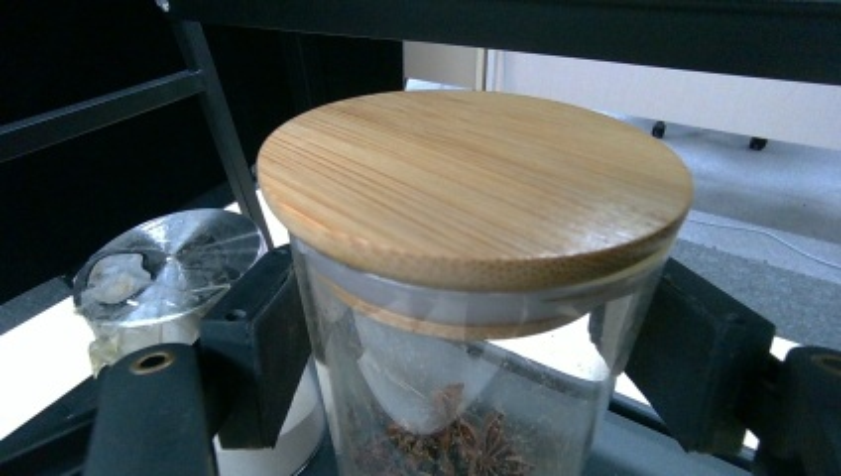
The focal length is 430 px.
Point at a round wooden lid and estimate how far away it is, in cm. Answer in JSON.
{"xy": [469, 191], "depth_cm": 5.2}
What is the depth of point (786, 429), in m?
0.060
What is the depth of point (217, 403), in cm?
6.6
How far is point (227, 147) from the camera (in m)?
0.251
